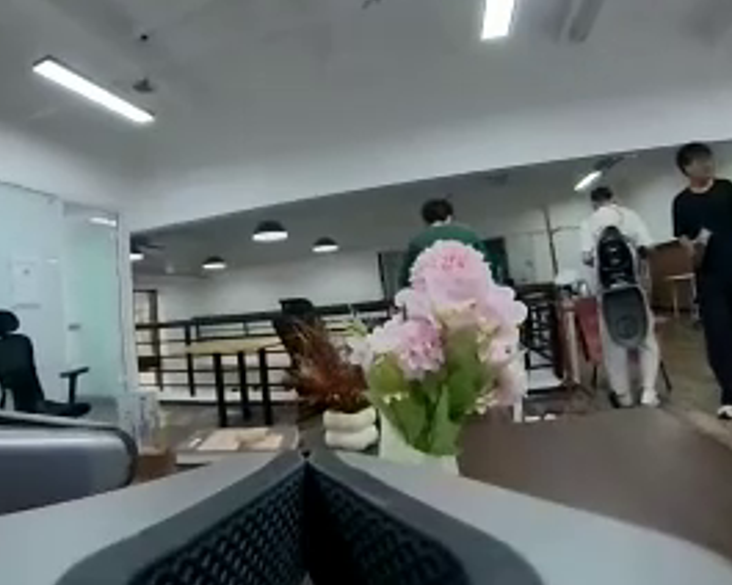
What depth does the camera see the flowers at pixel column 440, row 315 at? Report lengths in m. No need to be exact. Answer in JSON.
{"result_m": 0.3}

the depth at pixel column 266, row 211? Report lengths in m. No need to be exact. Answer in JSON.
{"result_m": 4.3}

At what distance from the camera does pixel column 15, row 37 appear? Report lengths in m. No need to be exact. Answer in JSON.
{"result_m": 2.4}

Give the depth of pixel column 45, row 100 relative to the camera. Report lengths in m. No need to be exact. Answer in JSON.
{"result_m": 3.2}

